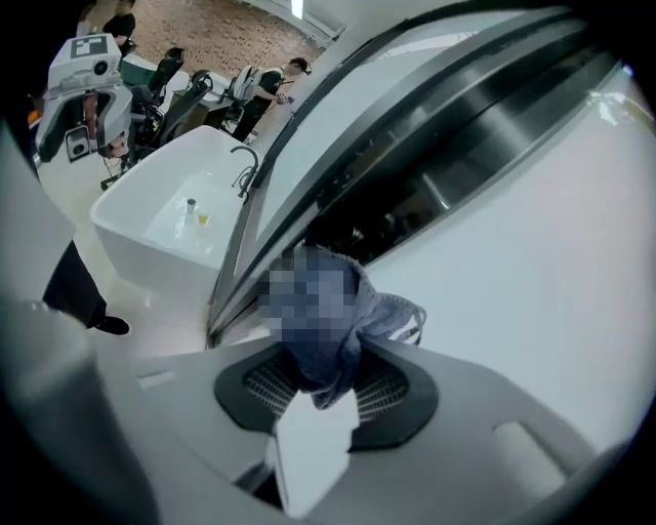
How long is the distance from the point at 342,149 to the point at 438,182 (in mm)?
127

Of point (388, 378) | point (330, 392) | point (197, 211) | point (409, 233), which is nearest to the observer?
point (388, 378)

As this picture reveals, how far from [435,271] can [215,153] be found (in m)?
1.92

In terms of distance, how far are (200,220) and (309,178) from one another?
1.23m

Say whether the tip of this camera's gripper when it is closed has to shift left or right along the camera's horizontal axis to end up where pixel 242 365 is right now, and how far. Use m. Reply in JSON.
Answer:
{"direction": "left", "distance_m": 0.031}

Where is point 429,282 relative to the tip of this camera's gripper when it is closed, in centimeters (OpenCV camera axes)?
(9.8, -3.2, 1.6)

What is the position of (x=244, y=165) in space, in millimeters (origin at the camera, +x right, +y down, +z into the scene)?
(-830, -927, 1300)

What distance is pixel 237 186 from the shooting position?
4.215ft

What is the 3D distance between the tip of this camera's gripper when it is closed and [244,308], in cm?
42.2

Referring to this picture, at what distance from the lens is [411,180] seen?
14.4 cm

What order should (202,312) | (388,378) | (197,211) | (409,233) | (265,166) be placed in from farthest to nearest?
(265,166) → (197,211) → (202,312) → (409,233) → (388,378)

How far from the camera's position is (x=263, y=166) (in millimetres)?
1577

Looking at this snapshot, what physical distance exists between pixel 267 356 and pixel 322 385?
46 millimetres

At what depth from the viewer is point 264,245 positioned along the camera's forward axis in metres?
0.30

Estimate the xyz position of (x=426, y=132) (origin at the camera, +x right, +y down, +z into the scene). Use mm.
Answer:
(103, -131, 118)

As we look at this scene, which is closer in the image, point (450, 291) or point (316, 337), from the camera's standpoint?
point (316, 337)

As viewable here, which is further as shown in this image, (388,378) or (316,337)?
(316,337)

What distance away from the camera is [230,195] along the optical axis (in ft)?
3.92

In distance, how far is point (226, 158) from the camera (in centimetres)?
122.5

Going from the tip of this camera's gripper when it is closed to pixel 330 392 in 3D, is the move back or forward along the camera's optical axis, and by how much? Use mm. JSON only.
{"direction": "back", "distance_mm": 23}

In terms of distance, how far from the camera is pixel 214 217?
1.03m

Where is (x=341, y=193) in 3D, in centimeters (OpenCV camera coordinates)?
(1.7, -7.9, 17.8)

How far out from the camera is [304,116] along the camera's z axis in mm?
1227

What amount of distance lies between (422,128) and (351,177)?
0.320 feet

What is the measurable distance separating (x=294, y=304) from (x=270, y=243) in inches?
9.02

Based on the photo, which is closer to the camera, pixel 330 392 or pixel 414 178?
pixel 330 392

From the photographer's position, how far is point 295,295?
94mm
